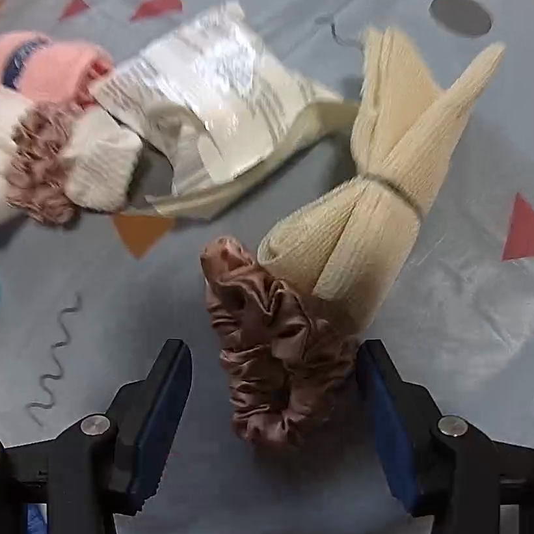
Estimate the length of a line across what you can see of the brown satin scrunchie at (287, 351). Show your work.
True size ≈ 3.6 cm
Opposite edges: (222, 349), (342, 323)
Size in pixels = √((342 − 222)² + (349 − 323)²) = 123 px
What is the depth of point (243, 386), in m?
0.11
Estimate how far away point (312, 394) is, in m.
0.11
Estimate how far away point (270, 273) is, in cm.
11.0
